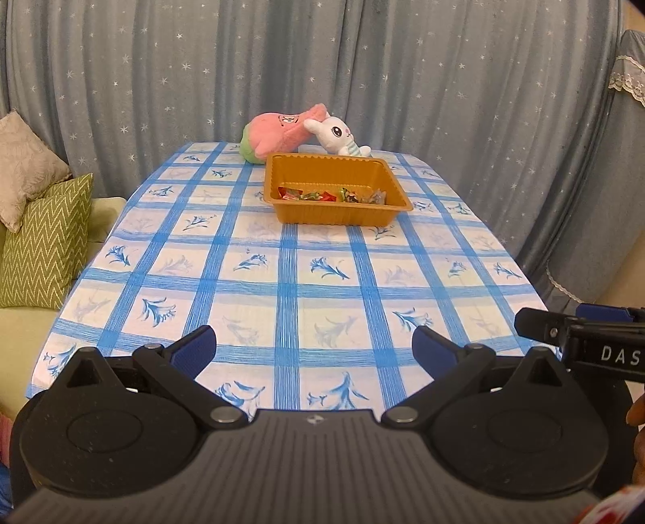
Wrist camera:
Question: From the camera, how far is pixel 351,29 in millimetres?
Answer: roughly 716 mm

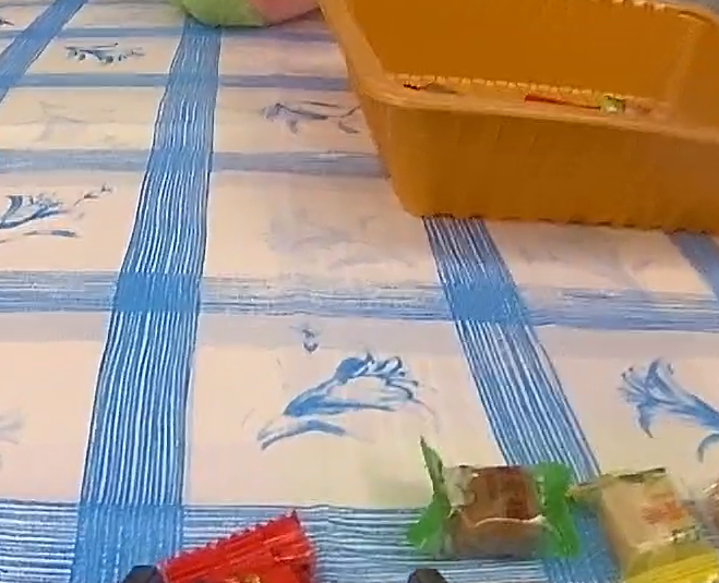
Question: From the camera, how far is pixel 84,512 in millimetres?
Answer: roughly 185 mm

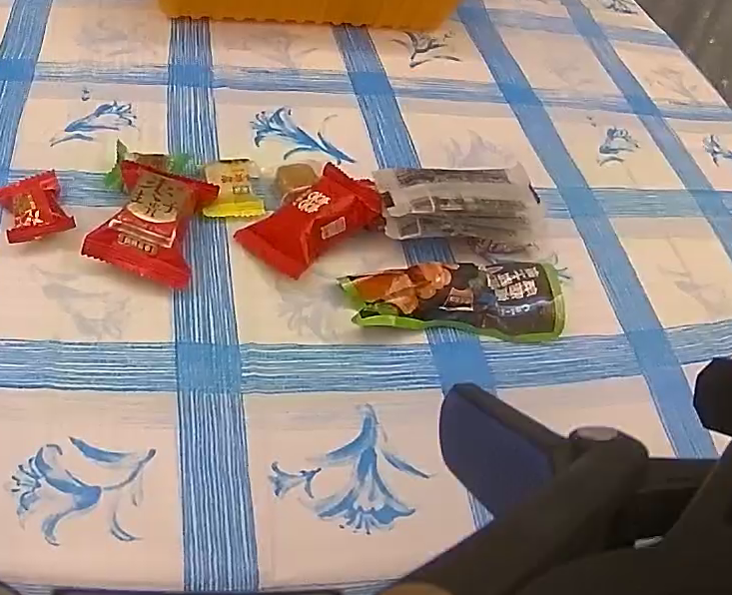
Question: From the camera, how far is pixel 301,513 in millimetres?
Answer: roughly 282 mm

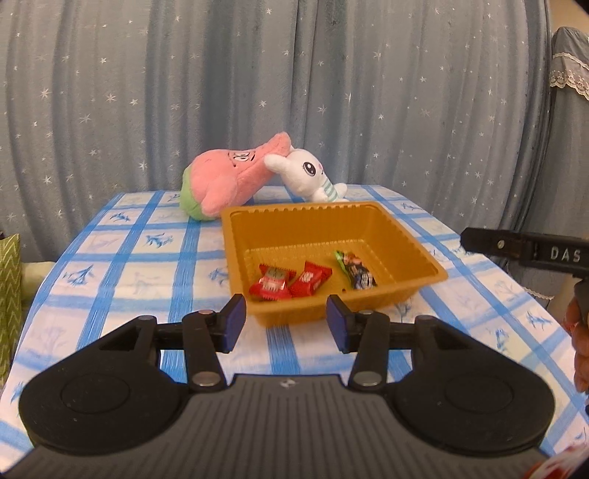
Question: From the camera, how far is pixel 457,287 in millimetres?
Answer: roughly 377 mm

